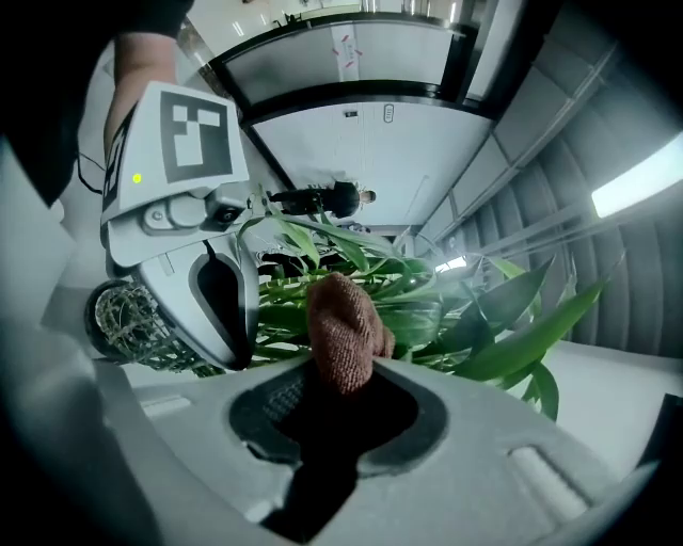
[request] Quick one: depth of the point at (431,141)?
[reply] ~1761 millimeters
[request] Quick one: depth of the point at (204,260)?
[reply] ~95 millimeters
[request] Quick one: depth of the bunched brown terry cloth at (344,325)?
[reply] ~85 millimeters
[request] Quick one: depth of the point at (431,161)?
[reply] ~2139 millimeters
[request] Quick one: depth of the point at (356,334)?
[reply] ~82 millimeters
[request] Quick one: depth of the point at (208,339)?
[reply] ~85 millimeters
